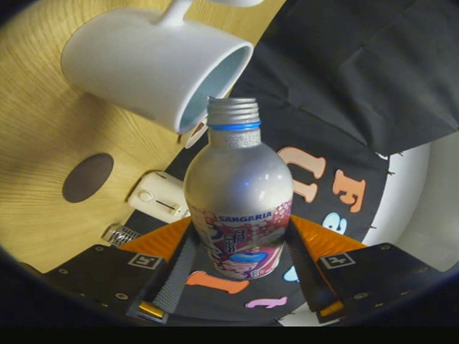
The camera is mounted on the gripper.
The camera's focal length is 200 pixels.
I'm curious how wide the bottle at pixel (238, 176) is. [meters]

Approximately 0.061 m.

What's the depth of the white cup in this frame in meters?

Approximately 0.072 m.

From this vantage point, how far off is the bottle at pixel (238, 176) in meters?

Approximately 0.097 m.

